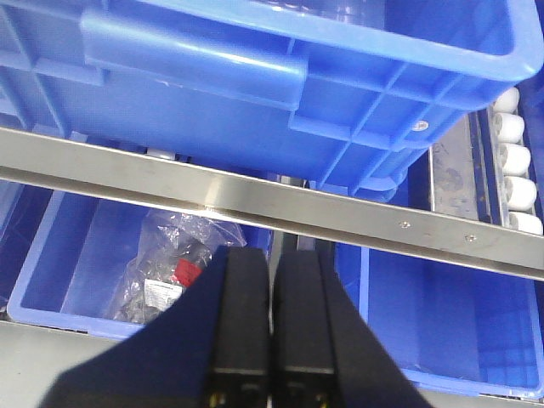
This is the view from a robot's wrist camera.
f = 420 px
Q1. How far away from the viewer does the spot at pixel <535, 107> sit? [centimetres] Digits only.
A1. 43.1

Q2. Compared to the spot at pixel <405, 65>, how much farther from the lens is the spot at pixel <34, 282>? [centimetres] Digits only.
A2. 43.4

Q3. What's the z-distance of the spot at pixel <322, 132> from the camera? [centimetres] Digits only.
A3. 27.4

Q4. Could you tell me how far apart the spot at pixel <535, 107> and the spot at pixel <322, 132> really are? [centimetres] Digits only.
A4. 29.0

